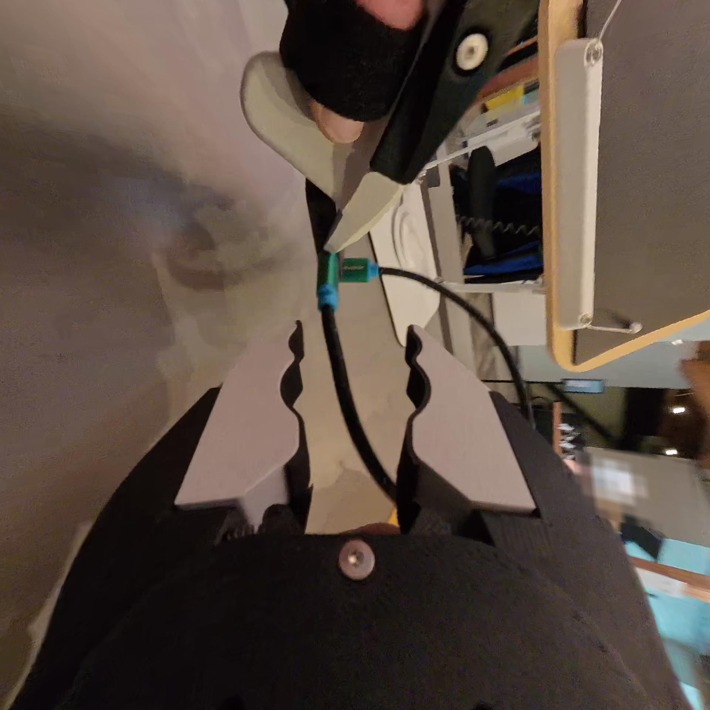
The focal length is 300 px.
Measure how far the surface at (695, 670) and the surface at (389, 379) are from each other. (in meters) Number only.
7.738
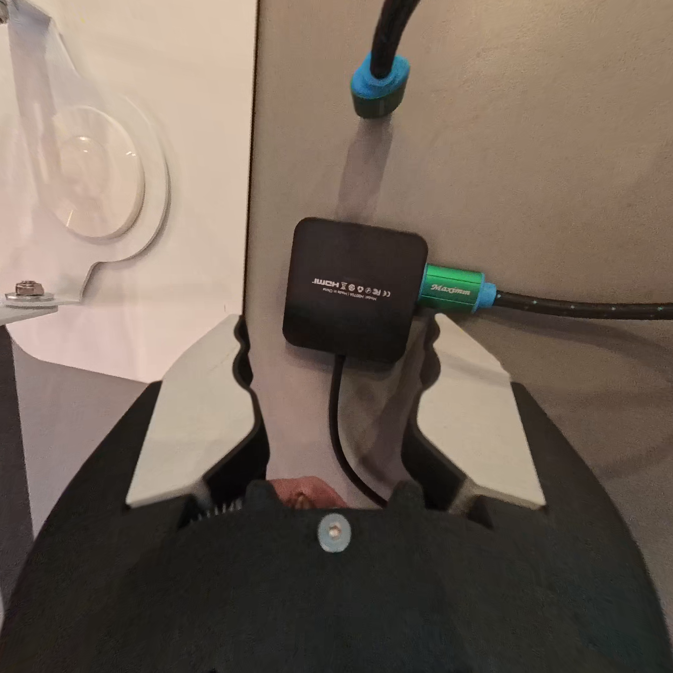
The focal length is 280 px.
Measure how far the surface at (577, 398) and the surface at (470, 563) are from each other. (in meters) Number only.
0.131
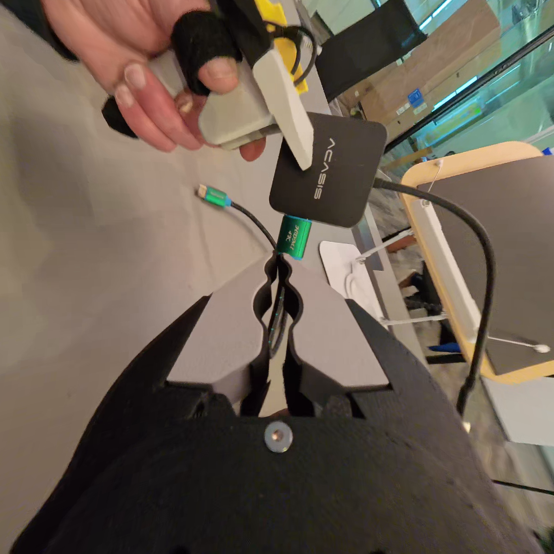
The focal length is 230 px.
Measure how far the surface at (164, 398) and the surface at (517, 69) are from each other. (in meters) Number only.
6.424
